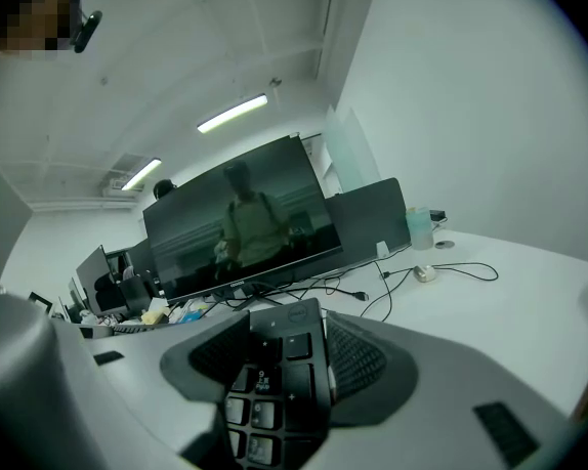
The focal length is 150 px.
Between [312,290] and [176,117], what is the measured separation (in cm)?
367.7

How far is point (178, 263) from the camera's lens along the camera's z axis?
41.6 cm

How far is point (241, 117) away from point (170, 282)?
336.7 cm

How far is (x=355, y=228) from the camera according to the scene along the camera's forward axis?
19.10 inches

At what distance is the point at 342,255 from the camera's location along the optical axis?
0.501m

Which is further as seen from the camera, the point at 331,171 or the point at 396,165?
the point at 331,171

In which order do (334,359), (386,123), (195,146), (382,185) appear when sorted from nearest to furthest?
(334,359), (382,185), (386,123), (195,146)

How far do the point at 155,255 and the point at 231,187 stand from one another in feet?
1.202

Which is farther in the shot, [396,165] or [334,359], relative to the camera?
[396,165]

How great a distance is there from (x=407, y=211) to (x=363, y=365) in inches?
21.44

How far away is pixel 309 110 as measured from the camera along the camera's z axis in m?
2.538

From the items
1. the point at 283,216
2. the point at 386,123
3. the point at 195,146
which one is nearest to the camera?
the point at 283,216

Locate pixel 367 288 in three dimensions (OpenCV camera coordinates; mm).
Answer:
(190, 137, 368)

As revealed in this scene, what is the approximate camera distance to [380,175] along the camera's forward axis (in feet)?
5.929

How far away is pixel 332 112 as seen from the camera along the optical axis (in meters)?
1.955

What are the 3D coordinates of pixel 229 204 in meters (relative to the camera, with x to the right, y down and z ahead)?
(-0.178, -0.086, 0.406)

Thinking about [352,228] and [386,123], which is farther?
[386,123]

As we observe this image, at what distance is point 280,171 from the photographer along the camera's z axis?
399 millimetres

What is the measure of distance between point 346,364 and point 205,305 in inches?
26.17

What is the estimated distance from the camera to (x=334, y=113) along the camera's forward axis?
1.934 meters

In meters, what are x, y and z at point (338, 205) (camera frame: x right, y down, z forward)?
(0.142, -0.094, 0.479)

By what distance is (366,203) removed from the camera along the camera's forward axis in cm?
47.2

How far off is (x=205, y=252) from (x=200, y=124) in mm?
2603
